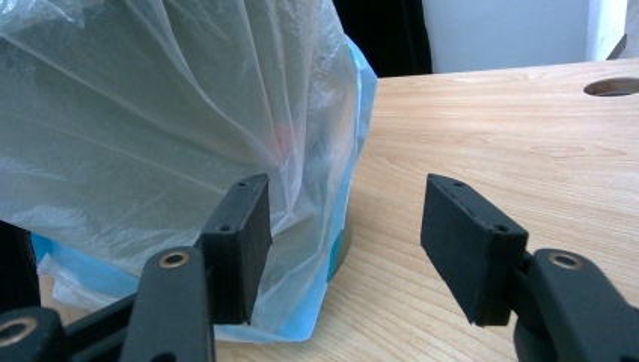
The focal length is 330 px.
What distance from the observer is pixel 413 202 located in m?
0.276

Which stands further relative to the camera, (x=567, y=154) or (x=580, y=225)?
(x=567, y=154)

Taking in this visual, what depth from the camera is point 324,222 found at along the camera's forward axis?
184 millimetres

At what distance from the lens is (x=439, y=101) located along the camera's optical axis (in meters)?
0.444

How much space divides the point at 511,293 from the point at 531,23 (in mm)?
1841

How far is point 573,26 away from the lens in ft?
4.555

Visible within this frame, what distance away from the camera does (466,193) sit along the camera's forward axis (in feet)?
0.301

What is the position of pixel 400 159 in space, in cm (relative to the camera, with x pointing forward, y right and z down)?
(34.5, 8.6, -2.4)

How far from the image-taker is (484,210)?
0.082 metres

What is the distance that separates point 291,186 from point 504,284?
0.354 ft

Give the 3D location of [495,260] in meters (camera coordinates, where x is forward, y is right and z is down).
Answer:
(0.074, 0.040, 0.018)

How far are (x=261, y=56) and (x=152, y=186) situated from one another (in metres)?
0.077

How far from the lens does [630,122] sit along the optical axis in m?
0.275

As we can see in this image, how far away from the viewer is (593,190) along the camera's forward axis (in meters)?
0.224

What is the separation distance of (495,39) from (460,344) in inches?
72.12

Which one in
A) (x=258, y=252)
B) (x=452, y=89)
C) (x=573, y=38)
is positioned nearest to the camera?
(x=258, y=252)

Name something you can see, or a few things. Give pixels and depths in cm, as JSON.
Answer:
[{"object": "bag", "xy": [165, 113], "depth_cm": 13.9}]

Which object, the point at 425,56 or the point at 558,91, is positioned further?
the point at 425,56
